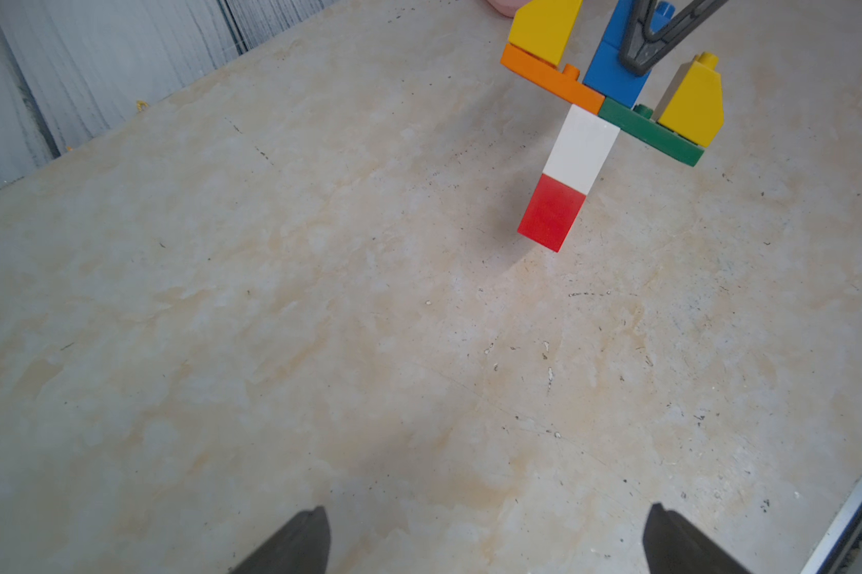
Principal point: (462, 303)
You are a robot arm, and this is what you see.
[request] Estimate where the blue prong is relative to the camera in 3D, returning x, y, z in millimetres with axes x right, y down, z forward.
[reply] (70, -114, 175)
